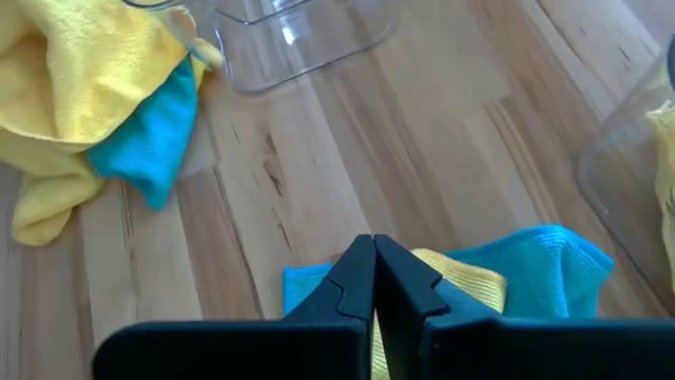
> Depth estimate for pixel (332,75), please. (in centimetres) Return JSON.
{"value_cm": 27.0}
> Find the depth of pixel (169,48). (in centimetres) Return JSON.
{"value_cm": 26.8}
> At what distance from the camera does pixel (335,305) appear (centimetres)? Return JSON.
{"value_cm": 6.3}
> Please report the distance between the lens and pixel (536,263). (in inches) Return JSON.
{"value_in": 7.1}
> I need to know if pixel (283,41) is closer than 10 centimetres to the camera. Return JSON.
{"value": false}
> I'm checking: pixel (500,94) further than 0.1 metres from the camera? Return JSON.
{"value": true}
